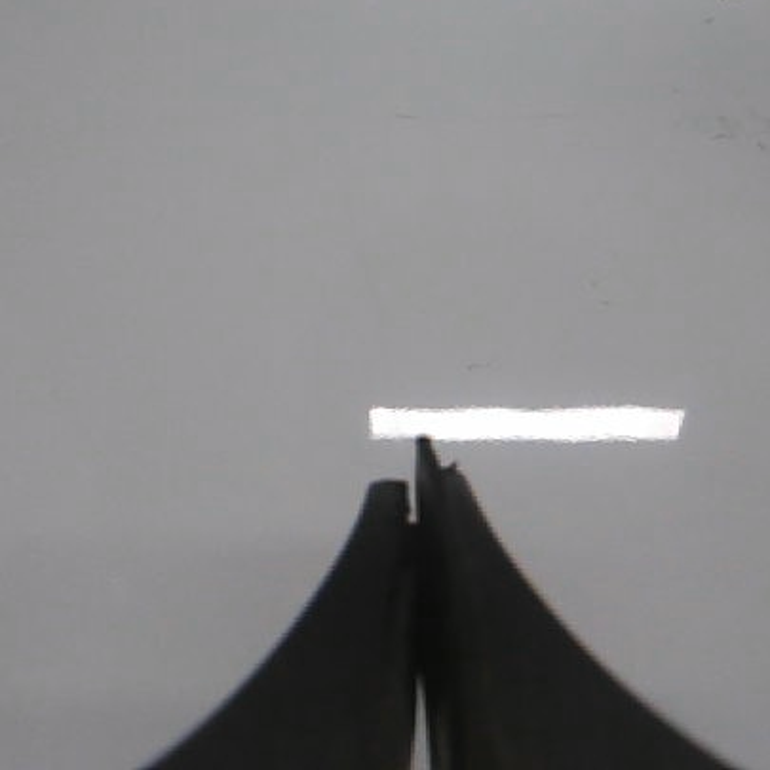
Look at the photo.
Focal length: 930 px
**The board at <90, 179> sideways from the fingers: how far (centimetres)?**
Left 12.7 cm

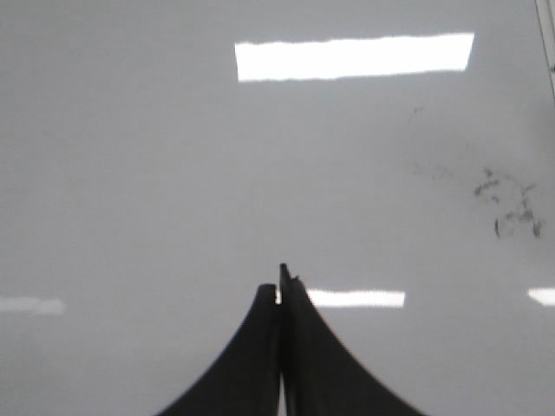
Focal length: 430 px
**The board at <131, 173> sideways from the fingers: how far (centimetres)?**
Left 13.4 cm

